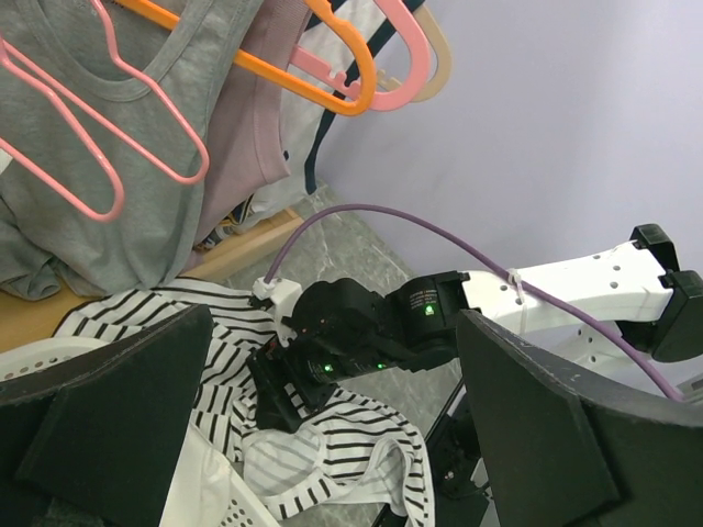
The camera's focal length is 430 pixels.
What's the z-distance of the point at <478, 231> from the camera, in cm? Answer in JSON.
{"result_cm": 86.8}

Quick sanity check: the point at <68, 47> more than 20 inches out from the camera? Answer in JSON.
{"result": false}

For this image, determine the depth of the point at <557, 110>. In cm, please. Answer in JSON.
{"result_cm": 72.5}

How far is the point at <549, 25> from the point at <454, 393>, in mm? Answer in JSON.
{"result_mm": 635}

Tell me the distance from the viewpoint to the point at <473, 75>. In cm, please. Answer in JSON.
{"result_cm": 77.5}

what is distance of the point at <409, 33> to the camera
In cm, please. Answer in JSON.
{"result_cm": 33.8}

